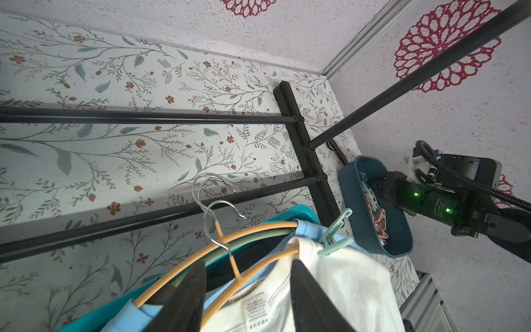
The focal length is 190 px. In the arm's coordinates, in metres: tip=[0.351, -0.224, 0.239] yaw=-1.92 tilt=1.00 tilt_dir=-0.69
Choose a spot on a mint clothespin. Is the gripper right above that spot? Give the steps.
Mint clothespin: pixel (332, 246)
Where the gripper would land: (180, 263)
Error right in the image ≈ 0.165 m
Error up in the image ≈ 0.018 m
Image right, in the arm's axes = (cos(yaw), sin(yaw)) = (cos(-1.92), sin(-1.92)) = (-0.342, -0.940)
Image up, in the arm's axes = (-sin(yaw), cos(yaw)) = (0.940, -0.342)
Move = error right × image right + error up × image up = 0.165 × (-0.342, -0.940) + 0.018 × (0.940, -0.342) = (-0.040, -0.161) m
Target = tip + move = (0.351, -0.224) + (-0.040, -0.161) = (0.311, -0.385) m
Distance to move = √((-0.040)² + (-0.161)²) = 0.166 m
Lined up (within 0.02 m)? 0.166 ≥ 0.02, so no
